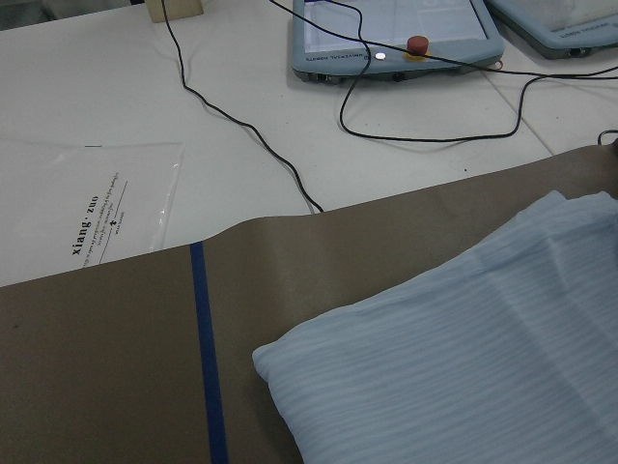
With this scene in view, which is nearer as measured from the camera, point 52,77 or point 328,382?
point 328,382

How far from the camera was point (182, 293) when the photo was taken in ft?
1.074

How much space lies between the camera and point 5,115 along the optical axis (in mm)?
656

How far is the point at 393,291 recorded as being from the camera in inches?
11.93

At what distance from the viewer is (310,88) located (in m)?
0.644

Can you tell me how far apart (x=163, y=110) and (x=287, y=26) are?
0.881 ft

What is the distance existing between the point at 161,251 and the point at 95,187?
0.253m

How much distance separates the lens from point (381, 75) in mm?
638

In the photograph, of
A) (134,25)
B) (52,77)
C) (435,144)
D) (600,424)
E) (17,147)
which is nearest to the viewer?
(600,424)

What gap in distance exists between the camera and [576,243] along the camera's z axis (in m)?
0.320

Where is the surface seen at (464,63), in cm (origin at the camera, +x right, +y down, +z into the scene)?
(21.1, -23.3, 61.0)

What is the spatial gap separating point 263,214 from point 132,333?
229 mm

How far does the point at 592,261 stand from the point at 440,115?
0.323 meters

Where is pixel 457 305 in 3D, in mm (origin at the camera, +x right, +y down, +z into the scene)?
(98, 47, 299)

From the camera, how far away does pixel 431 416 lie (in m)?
0.265

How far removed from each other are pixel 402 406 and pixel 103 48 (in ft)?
2.487

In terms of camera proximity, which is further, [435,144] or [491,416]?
[435,144]

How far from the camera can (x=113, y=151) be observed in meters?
0.588

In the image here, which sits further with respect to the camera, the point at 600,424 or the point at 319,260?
the point at 319,260

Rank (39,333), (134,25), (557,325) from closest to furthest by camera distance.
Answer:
1. (557,325)
2. (39,333)
3. (134,25)

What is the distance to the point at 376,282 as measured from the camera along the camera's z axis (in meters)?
0.324

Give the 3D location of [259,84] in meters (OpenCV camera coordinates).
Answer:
(-0.074, -0.220, 0.660)

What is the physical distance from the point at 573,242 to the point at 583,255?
1.4 cm
